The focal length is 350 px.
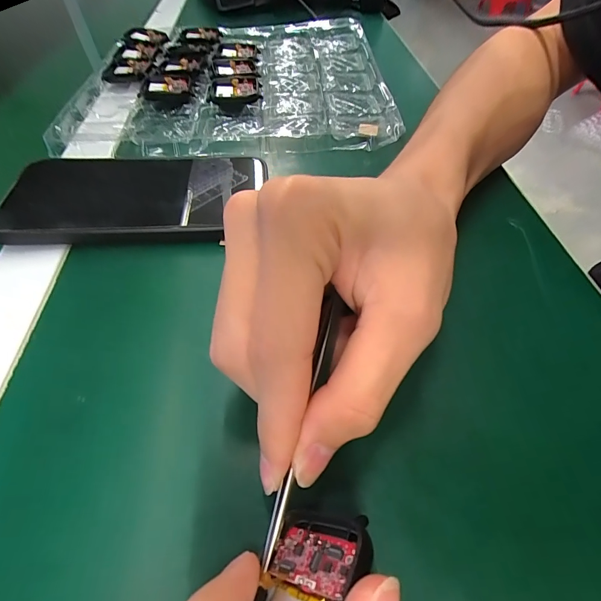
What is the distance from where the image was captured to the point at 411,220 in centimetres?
12.9

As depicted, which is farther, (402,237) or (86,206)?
(86,206)

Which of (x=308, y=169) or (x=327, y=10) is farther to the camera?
(x=327, y=10)

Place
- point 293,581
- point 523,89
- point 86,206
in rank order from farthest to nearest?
point 523,89 > point 86,206 > point 293,581

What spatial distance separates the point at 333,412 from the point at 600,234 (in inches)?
67.34

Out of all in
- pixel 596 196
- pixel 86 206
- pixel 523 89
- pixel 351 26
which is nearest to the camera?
pixel 86 206

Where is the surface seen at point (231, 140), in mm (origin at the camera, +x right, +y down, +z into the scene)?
(-56, -131, 284)

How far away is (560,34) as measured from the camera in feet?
0.85

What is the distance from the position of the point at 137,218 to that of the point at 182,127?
0.415 feet

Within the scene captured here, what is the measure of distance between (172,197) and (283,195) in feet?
0.48

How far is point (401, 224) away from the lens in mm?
126

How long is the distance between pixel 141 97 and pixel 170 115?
0.03 meters

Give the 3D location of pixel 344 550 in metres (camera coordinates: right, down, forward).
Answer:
(0.013, 0.073, 0.104)

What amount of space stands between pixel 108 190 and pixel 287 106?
0.18 metres

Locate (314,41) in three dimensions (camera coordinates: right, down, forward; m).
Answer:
(0.017, -0.301, 0.404)

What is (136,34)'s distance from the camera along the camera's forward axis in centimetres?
40.4

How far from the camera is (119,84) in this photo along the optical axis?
33.9 centimetres

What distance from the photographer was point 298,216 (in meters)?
0.10

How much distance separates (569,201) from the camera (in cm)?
146.4

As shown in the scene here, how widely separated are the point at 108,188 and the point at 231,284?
161mm

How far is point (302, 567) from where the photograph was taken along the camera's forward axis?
10.7 cm

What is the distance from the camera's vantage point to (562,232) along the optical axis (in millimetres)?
1373

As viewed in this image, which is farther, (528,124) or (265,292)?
(528,124)
